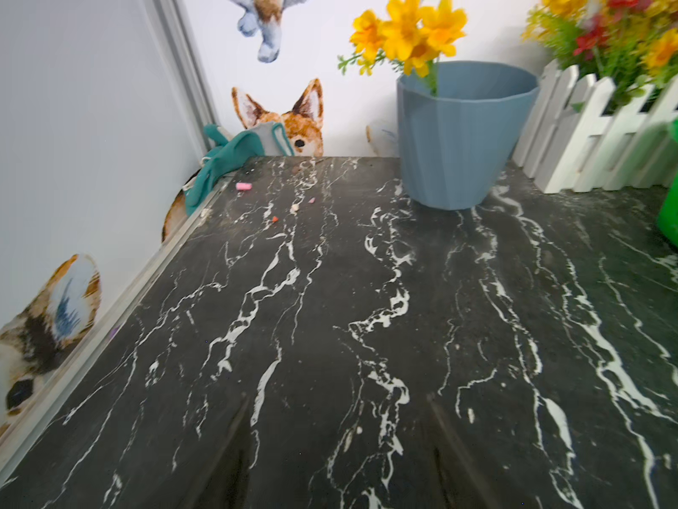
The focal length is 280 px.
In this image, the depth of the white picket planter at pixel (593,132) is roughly 302 millimeters.
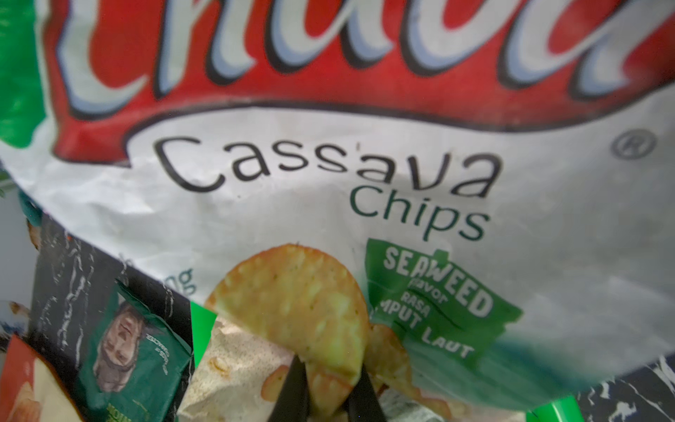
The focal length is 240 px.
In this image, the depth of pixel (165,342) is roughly 324 millimeters.
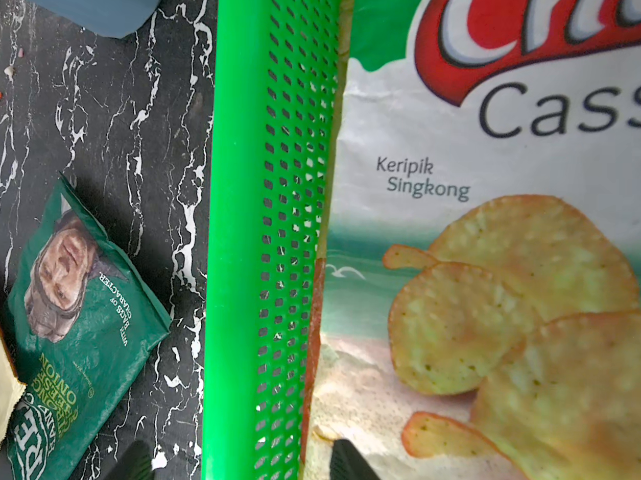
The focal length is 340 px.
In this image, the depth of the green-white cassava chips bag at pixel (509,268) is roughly 146 millimeters.
